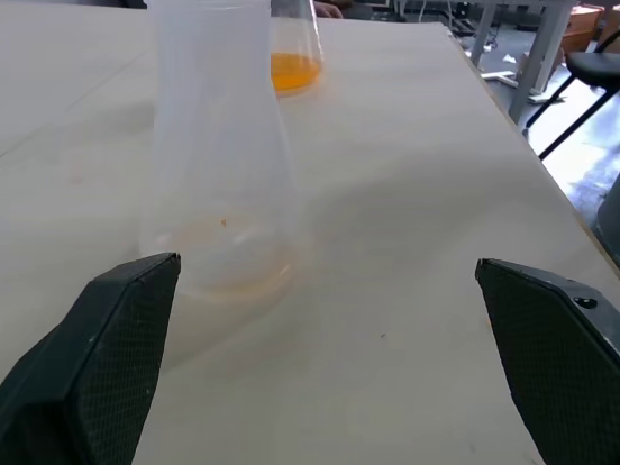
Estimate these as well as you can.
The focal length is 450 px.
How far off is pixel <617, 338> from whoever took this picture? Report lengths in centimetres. Roughly 6.7 centimetres.
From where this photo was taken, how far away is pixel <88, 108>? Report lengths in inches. Roughly 16.7 inches.
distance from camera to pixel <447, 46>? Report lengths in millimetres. Roughly 650 millimetres.
